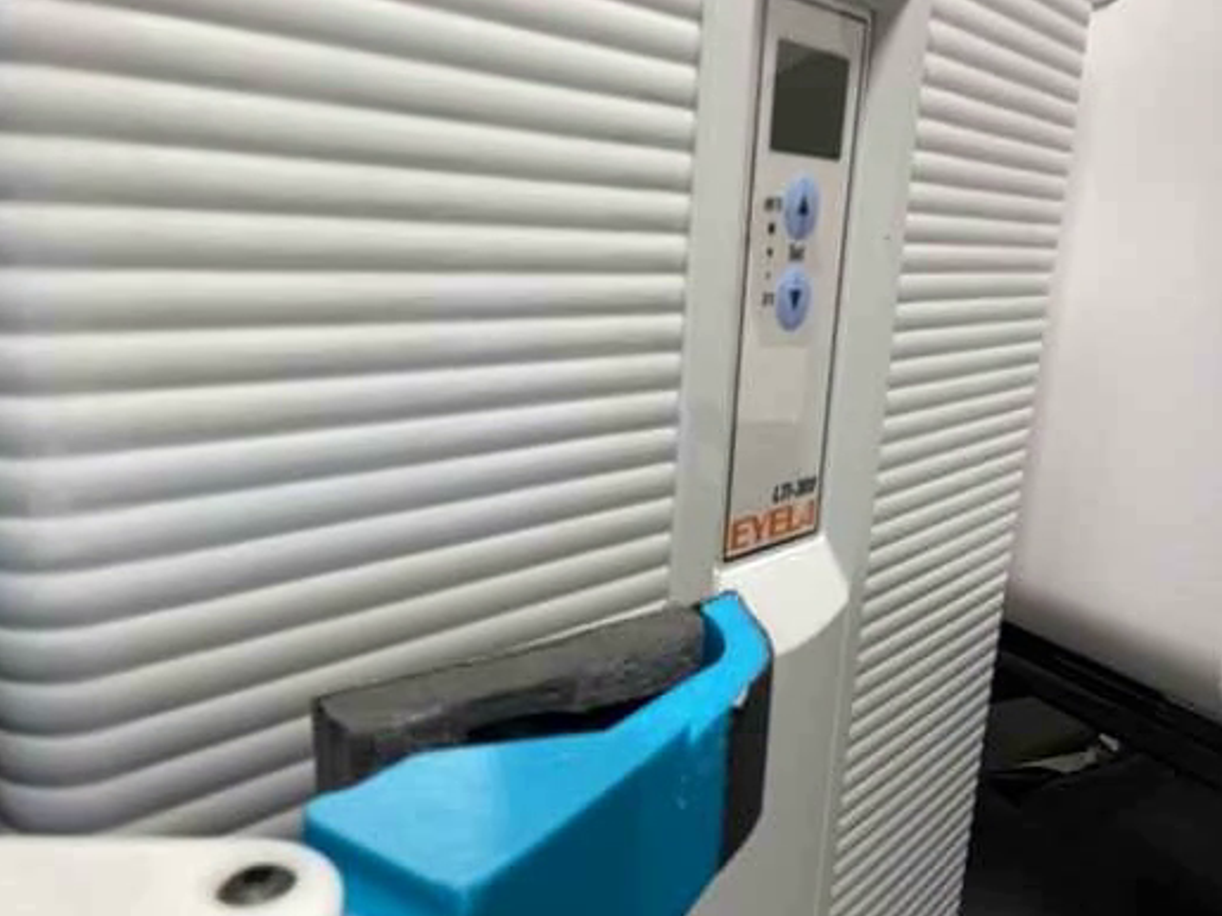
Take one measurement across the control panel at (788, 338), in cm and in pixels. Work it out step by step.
Actual size ≈ 11.4 cm
Edge pixels: (770, 543), (818, 4)
Apparent size = √((818 − 770)² + (543 − 4)²) = 541 px
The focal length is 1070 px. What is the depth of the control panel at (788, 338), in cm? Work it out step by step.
Distance = focal length × actual size / apparent size = 1070 × 11.4 / 541 = 22.5 cm
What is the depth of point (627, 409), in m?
0.199
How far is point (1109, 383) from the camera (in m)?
0.374
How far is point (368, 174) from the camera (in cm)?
15.3
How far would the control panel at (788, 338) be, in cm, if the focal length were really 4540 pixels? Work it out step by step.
Distance = focal length × actual size / apparent size = 4540 × 11.4 / 541 = 95.7 cm
